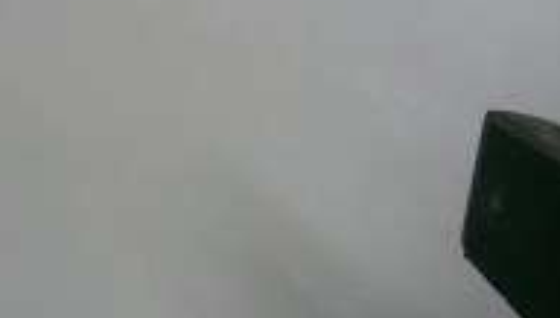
Let me know the depth of the spot at x=74, y=13.
Somewhere near 24.5 centimetres.
does the camera sit more than 40 centimetres from the spot at x=27, y=83
(yes/no)
no
depth of the spot at x=126, y=310
I'd estimate 16.7 centimetres.
Give the depth of the spot at x=479, y=97 relative to the camera.
The camera is 19.3 centimetres from the spot at x=479, y=97.
Please report the distance between the lens and the spot at x=360, y=56.
Its depth is about 20.8 centimetres.
How much extra distance from the camera does the spot at x=517, y=53 have compared with the spot at x=214, y=316?
Around 3.7 centimetres, I think.
How much is the distance from the spot at x=360, y=56 to the spot at x=517, y=53?
Estimated: 4.5 centimetres.
